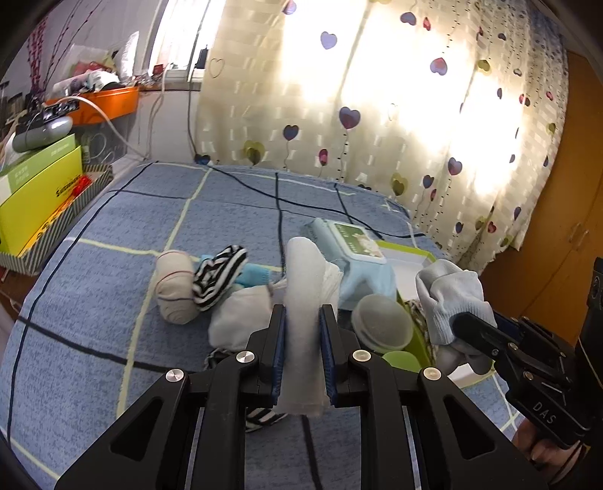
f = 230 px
point (226, 330) vs point (423, 235) nearer:
point (226, 330)
point (156, 282) camera depth:
7.9 inches
depth to point (469, 326):
4.6 inches
depth margin point (105, 248) over point (228, 291):
1.4 inches
estimated 3D distance, point (228, 291) to point (156, 282):
3.0 inches
point (486, 148) z-depth:
22.4 inches
